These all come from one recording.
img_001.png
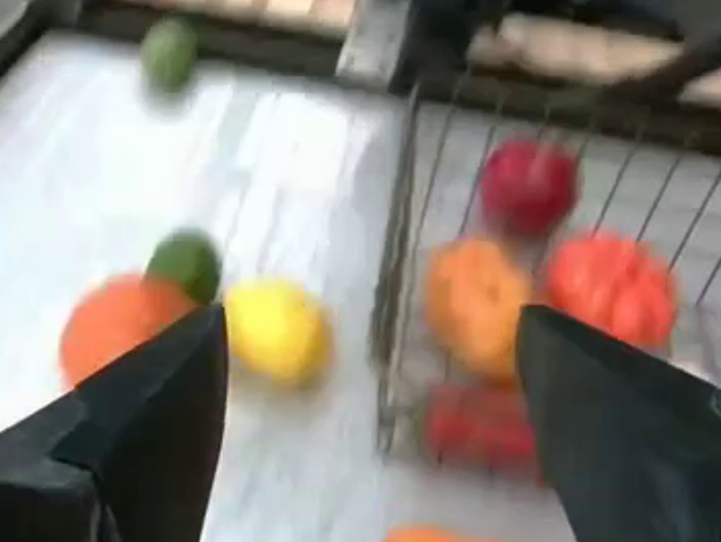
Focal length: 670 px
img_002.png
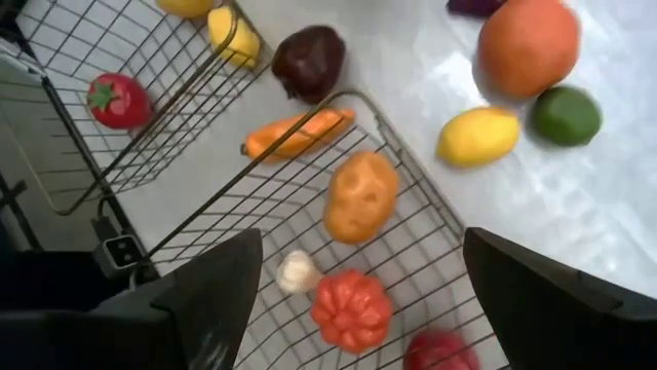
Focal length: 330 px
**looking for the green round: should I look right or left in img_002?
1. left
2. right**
2. right

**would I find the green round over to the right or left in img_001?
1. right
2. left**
2. left

